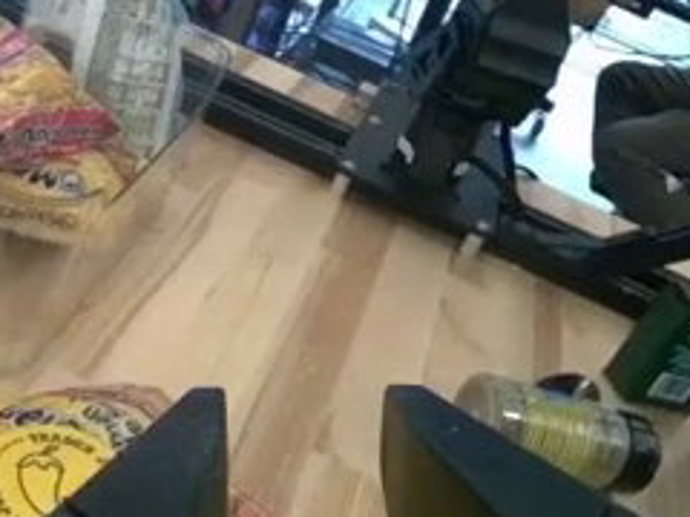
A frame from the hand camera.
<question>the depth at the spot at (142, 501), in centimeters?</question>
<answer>7.3</answer>
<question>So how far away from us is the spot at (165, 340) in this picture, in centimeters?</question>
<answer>48.5</answer>
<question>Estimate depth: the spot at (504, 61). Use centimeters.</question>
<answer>64.2</answer>
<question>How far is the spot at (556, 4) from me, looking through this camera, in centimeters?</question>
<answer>63.3</answer>
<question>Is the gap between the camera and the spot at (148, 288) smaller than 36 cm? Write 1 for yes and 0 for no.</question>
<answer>0</answer>
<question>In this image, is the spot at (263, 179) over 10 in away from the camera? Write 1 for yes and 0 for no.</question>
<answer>1</answer>
